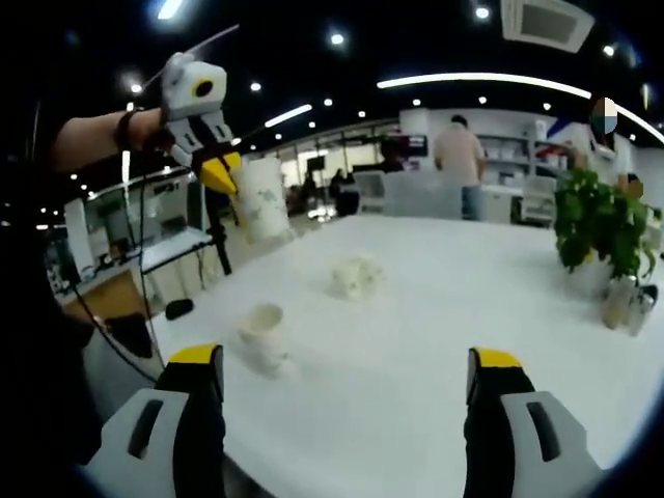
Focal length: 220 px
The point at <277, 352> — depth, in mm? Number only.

281

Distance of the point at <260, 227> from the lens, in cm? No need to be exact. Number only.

22

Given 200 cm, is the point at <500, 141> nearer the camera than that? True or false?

false

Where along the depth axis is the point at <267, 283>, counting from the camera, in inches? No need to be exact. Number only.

24

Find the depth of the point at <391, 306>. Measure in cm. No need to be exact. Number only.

45

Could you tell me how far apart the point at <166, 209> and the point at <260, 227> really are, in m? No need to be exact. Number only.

6.55

